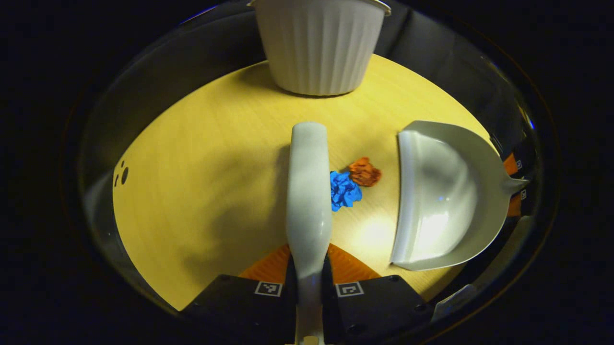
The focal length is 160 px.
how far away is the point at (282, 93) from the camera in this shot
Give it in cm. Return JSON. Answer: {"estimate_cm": 20.4}
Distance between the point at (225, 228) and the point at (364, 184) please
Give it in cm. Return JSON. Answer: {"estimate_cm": 16.8}
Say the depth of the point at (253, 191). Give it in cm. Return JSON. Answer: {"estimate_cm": 16.2}
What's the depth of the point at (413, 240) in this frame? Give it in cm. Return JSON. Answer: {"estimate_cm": 13.6}
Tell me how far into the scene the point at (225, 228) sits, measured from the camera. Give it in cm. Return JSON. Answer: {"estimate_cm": 15.1}
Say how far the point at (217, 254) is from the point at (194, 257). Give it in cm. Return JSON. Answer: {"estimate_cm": 4.5}
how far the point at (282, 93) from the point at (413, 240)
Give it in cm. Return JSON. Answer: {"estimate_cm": 29.5}
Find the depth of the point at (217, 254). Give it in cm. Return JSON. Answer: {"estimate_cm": 14.2}
